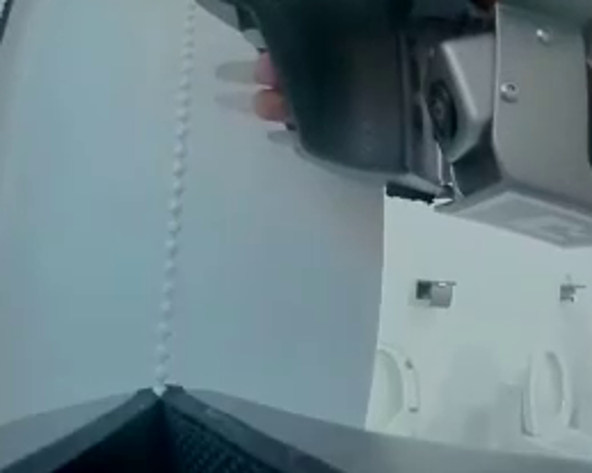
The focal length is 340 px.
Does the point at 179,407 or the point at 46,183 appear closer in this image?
the point at 179,407

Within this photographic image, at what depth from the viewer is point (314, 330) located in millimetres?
176

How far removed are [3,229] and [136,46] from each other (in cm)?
12.9

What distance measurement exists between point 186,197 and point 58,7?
0.499 feet

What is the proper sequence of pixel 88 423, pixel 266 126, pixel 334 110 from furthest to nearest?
pixel 266 126
pixel 334 110
pixel 88 423

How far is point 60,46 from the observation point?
0.15 metres

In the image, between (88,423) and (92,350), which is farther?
(92,350)

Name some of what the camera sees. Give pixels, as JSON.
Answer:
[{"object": "bead chain", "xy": [177, 172]}]

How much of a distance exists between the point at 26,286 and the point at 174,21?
0.569ft

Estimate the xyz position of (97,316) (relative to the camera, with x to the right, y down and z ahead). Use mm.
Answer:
(-96, 42, 150)

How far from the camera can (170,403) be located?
92 mm

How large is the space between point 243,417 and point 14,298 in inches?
5.49

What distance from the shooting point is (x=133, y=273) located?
157 mm

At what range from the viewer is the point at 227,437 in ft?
0.26

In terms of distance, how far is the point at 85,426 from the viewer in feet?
0.23

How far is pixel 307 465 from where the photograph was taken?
0.07 metres

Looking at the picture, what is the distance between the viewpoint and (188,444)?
8.7 centimetres

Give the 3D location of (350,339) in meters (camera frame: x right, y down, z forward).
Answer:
(0.029, 0.051, 0.180)
